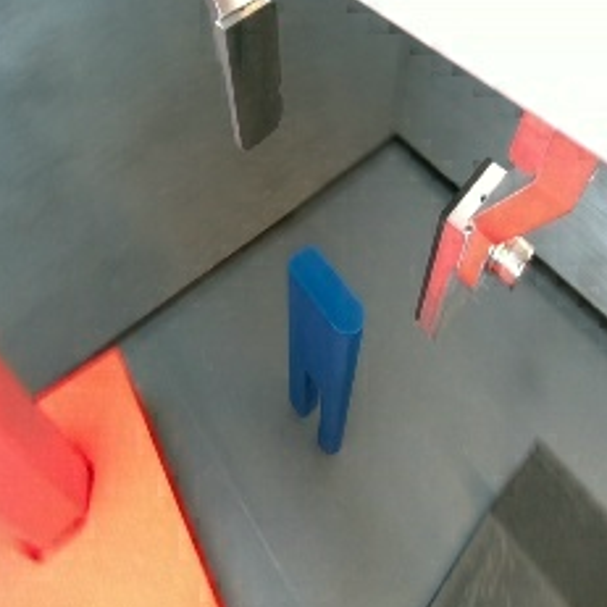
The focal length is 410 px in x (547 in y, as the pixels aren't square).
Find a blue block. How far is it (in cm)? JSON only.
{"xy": [324, 319], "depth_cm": 17.0}
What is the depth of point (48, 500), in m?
0.152
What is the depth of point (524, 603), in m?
0.206
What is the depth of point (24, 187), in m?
0.233
